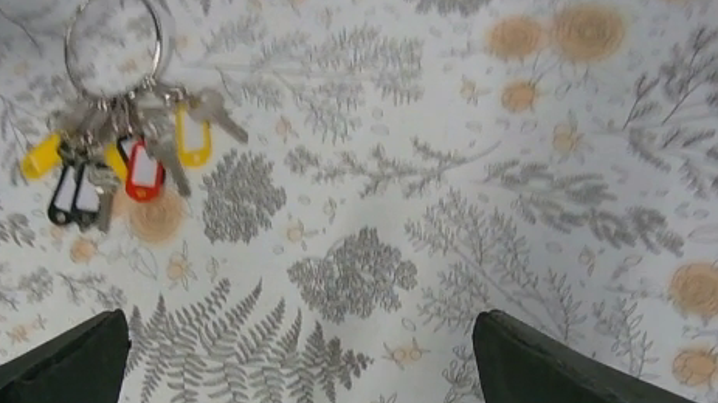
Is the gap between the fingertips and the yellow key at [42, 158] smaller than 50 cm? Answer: Yes
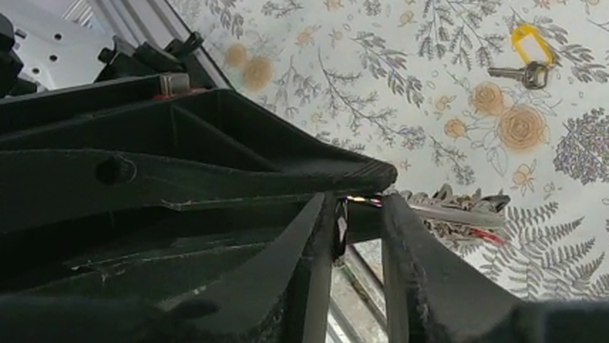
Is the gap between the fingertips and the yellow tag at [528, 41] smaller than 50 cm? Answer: Yes
